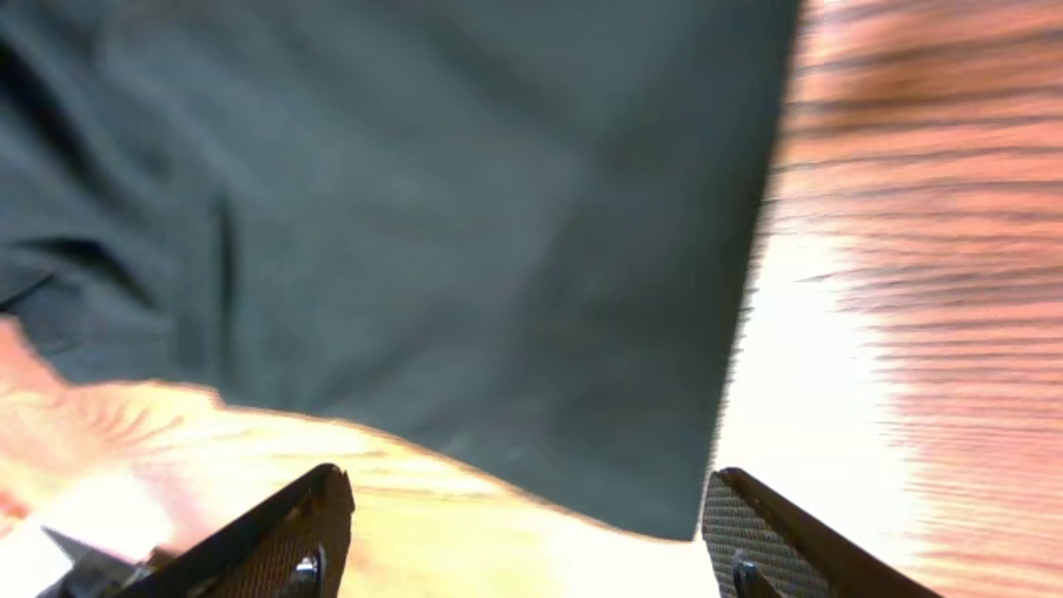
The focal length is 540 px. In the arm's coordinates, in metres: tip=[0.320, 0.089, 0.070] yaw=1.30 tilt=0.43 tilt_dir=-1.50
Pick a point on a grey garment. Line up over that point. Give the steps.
Grey garment: at (377, 213)
Where the gripper would land: (636, 282)
Gap right in the image ≈ -0.081 m
Gap up in the image ≈ 0.011 m
Image right, in the arm's axes = (cos(yaw), sin(yaw)) = (cos(1.30), sin(1.30)) = (0.267, 0.964)
Image up, in the arm's axes = (-sin(yaw), cos(yaw)) = (-0.964, 0.267)
Move = gap right * image right + gap up * image up = -0.081 * (0.267, 0.964) + 0.011 * (-0.964, 0.267) = (-0.032, -0.075) m
Target = tip + move = (0.320, 0.089) + (-0.032, -0.075) = (0.288, 0.014) m
Distance to move = sqrt((-0.032)^2 + (-0.075)^2) = 0.082 m
Lined up to begin with (within 0.02 m)? 0.082 >= 0.02, so no
